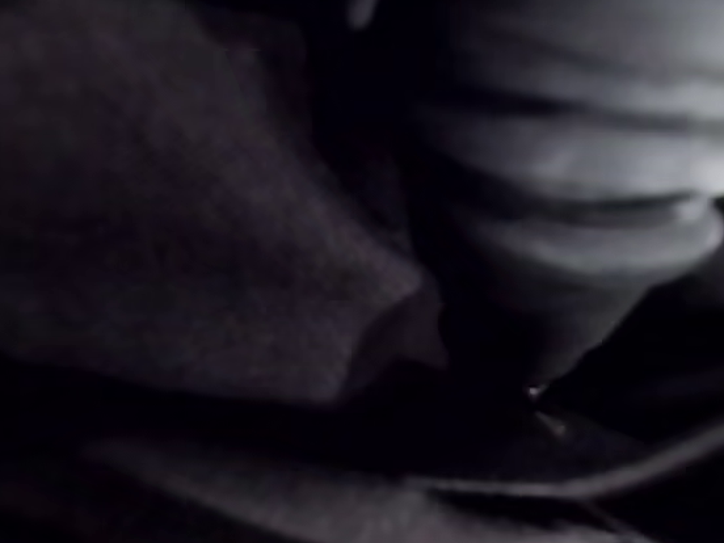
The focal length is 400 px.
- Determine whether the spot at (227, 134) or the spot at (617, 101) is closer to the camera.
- The spot at (617, 101).
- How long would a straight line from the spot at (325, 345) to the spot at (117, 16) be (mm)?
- 64 millimeters.
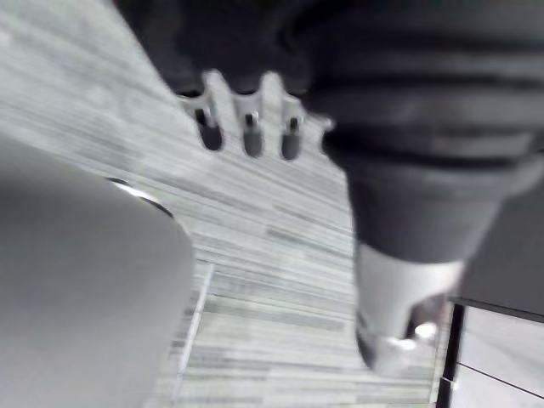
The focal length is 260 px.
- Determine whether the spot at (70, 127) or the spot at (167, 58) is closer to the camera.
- The spot at (167, 58).
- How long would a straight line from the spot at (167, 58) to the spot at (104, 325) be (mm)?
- 126 millimeters.
